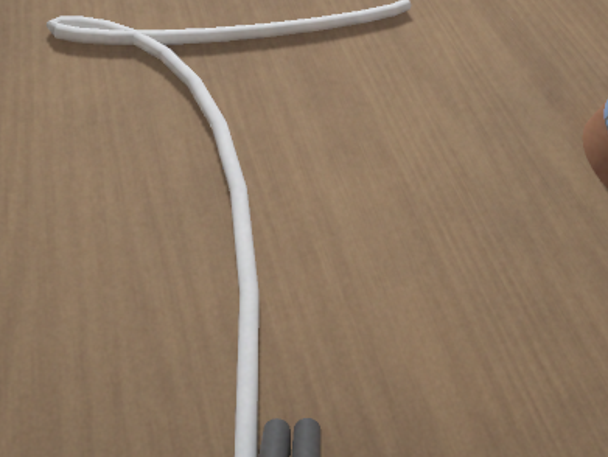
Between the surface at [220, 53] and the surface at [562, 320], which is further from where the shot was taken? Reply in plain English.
Ranking the surface at [562, 320] and the surface at [220, 53] by depth, the farther comes out as the surface at [220, 53].
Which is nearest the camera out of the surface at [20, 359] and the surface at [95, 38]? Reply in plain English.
Of the surface at [20, 359] and the surface at [95, 38], the one in front from the camera's view is the surface at [20, 359].
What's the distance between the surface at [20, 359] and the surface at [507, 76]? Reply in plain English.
The actual distance between the surface at [20, 359] and the surface at [507, 76] is close to 21.1 centimeters.
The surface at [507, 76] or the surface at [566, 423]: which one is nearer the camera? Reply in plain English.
Looking at the surface at [507, 76] and the surface at [566, 423], the camera sits closer to the surface at [566, 423].
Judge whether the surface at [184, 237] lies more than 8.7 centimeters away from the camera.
yes
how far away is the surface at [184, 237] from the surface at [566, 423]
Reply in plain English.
distance from the surface at [566, 423] to the surface at [184, 237] is roughly 12.4 centimeters
